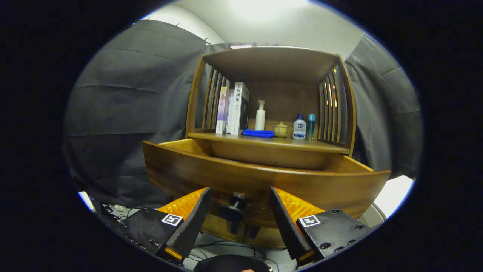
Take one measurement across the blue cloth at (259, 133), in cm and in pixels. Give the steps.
True span ≈ 13.3 cm
Opposite edges: (243, 132), (274, 134)
Span in pixels = √((274 - 243)² + (134 - 132)²) = 31 px
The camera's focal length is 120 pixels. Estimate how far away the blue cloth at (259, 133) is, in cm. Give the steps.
Depth = focal length × true span / span in pixels = 120 × 13.3 / 31 = 51.5 cm
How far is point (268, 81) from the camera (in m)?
0.643
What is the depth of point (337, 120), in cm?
34.8
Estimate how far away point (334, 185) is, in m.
0.120
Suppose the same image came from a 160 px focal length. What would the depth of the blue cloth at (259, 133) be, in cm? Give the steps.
Depth = focal length × true span / span in pixels = 160 × 13.3 / 31 = 68.6 cm
